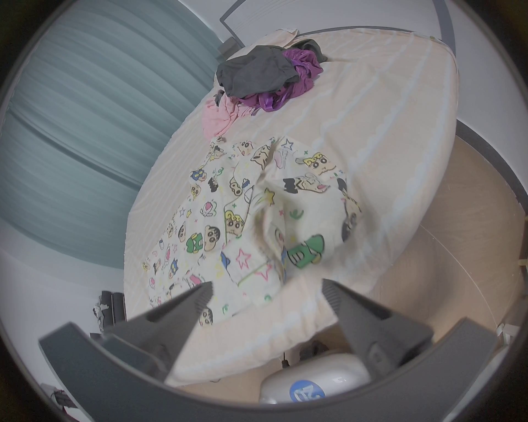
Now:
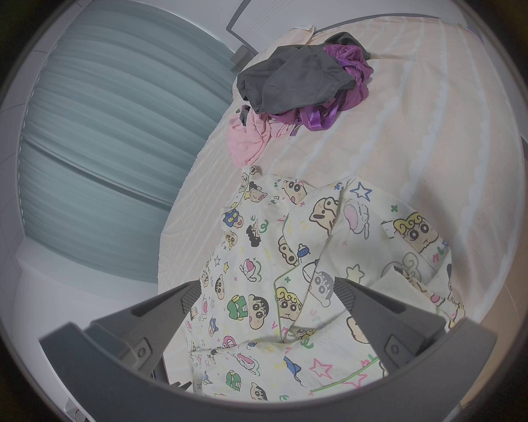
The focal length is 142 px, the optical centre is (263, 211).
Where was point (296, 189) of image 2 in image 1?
[246, 145]
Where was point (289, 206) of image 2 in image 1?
[239, 157]
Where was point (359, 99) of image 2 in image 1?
[303, 89]
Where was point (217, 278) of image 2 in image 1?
[181, 226]
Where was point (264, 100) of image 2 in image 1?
[234, 87]
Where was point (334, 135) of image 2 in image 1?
[279, 114]
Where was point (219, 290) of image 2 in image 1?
[181, 235]
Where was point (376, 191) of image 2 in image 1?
[296, 143]
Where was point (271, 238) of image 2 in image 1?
[224, 178]
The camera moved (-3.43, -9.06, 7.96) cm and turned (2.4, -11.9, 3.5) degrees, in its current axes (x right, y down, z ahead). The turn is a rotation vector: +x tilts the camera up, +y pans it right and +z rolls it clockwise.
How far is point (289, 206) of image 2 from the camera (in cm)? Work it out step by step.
Same point in image 1: (239, 157)
Lens distortion: small
Corrected for the turn = (239, 157) rotated by (-2.4, 11.9, -3.5) degrees = (266, 165)
Disparity in y = 165 - 206 = -41 px
Pixels from centre = 165 - 211 = -46 px
Depth = (focal length * move down - pixels from centre * move ahead) / disparity = (142 * (-9.06) - (-46) * 7.96) / (-41) = (-1286.52 - (-366.16)) / (-41) = -920.36 / (-41) = 22.4 cm
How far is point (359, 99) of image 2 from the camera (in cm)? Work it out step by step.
Same point in image 1: (303, 89)
Lens distortion: too large to triangulate
Estimated depth: about 17.7 cm
